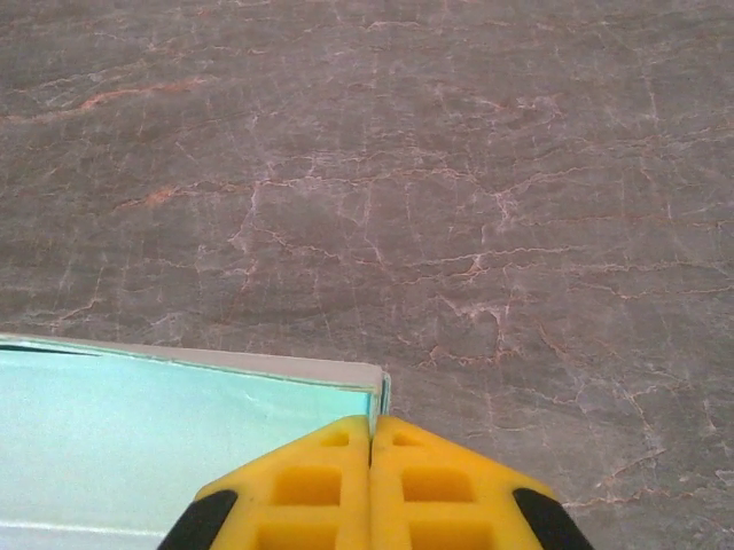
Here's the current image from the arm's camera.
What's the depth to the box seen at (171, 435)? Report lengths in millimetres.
Approximately 123 mm
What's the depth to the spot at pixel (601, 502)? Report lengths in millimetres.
Approximately 186 mm
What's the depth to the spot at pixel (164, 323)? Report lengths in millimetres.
Approximately 236 mm
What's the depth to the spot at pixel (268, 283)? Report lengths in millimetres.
Approximately 244 mm
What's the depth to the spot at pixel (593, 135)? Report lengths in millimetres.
Approximately 279 mm
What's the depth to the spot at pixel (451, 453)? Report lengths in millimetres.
Approximately 75 mm
